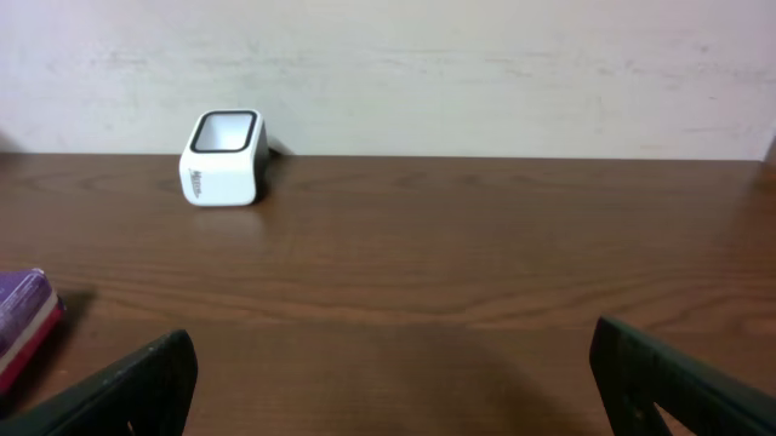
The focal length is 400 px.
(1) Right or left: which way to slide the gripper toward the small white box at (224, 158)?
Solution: left
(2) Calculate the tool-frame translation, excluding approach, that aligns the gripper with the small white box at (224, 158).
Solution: left by 0.188 m and down by 0.056 m
